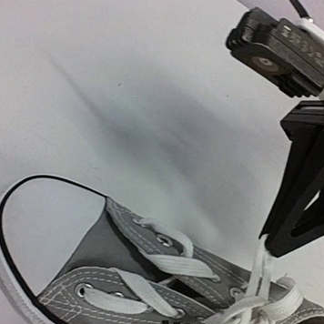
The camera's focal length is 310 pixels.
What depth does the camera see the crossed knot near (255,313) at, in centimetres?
13.1
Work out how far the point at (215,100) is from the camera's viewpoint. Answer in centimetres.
35.1
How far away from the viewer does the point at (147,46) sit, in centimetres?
37.8
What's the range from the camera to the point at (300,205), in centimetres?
15.9
